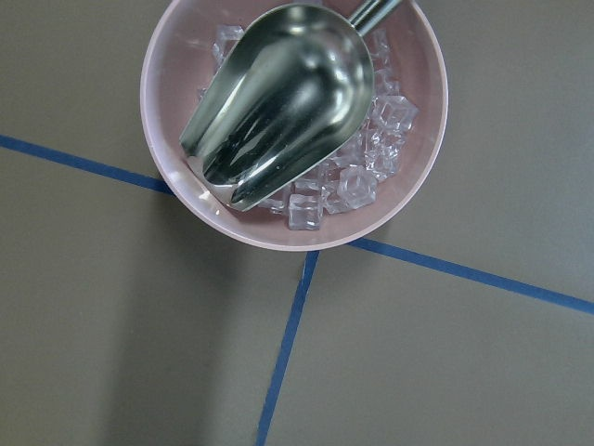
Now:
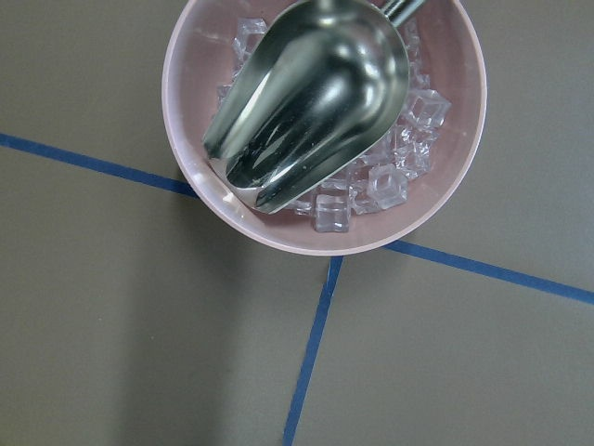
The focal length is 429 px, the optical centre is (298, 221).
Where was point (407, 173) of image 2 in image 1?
[377, 175]
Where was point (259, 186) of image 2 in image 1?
[234, 184]
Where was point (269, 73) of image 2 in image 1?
[244, 77]
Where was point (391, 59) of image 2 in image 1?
[358, 65]
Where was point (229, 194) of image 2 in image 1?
[205, 192]
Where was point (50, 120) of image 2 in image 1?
[37, 119]
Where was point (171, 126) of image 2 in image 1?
[149, 126]
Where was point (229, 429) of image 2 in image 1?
[205, 422]
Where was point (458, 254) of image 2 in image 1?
[429, 254]
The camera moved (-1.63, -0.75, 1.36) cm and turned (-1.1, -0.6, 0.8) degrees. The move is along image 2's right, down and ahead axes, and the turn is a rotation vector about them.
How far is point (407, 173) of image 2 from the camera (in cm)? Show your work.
Same point in image 1: (377, 175)
Lens distortion: small
Corrected for the turn = (377, 175) rotated by (1.1, 0.6, -0.8) degrees = (381, 165)
Shift in x = 381 − 407 = -26 px
Pixels from centre = 381 − 298 = 83 px
Depth = (focal length × move right − pixels from centre × move ahead) ÷ shift = (429 × (-1.63) − 83 × 1.36) ÷ (-26) = (-699.27 − 112.88) ÷ (-26) = -812.15 ÷ (-26) = 31.2 cm
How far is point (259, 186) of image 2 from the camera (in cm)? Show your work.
Same point in image 1: (234, 184)
Lens distortion: small
Corrected for the turn = (234, 184) rotated by (1.1, 0.6, -0.8) degrees = (238, 177)
Shift in x = 238 − 259 = -21 px
Pixels from centre = 238 − 298 = -60 px
Depth = (focal length × move right − pixels from centre × move ahead) ÷ shift = (429 × (-1.63) − (-60) × 1.36) ÷ (-21) = (-699.27 − (-81.6)) ÷ (-21) = -617.67 ÷ (-21) = 29.4 cm
